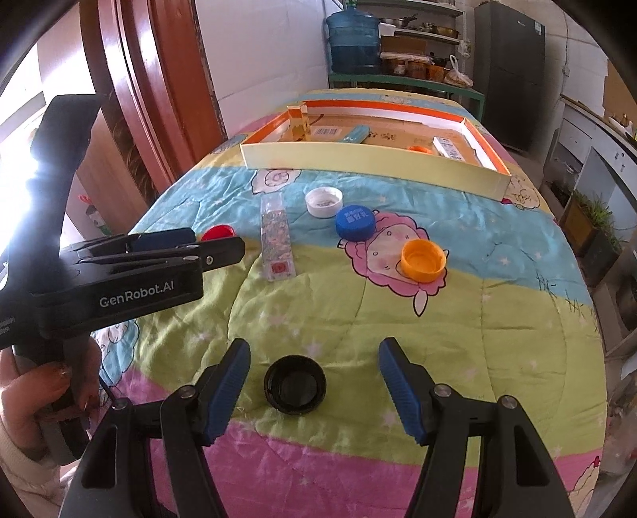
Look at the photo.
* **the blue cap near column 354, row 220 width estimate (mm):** 29
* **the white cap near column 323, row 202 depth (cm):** 20.0
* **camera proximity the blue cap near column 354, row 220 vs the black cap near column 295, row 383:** black cap
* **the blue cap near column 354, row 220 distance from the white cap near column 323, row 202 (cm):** 4.1
